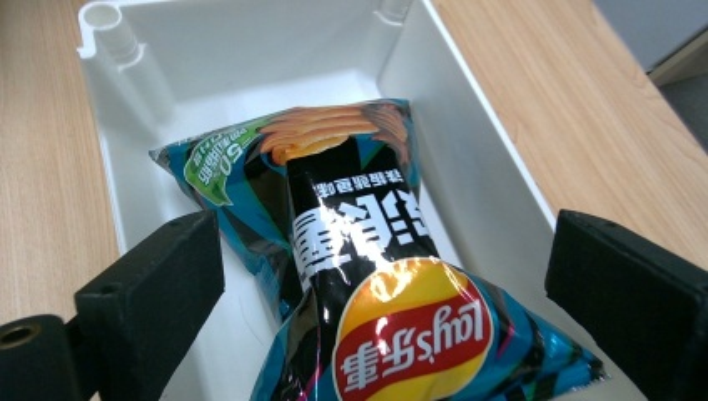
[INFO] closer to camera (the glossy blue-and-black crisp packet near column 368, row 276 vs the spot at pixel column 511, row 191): glossy blue-and-black crisp packet near column 368, row 276
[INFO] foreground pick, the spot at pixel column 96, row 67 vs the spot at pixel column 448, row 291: spot at pixel column 448, row 291
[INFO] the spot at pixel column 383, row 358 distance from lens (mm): 117
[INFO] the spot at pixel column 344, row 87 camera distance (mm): 287
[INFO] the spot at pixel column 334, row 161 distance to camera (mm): 142
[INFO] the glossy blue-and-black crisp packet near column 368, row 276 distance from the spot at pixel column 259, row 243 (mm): 83
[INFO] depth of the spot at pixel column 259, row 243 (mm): 184
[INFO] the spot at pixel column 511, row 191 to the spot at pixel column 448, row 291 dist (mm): 100
